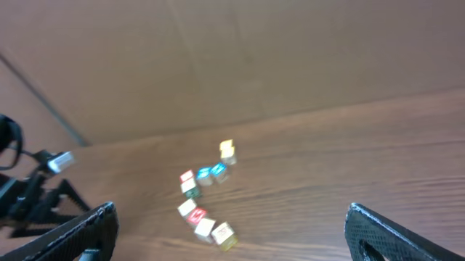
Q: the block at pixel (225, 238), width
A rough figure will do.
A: about 3 centimeters
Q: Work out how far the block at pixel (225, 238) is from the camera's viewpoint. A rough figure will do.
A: about 41 centimeters
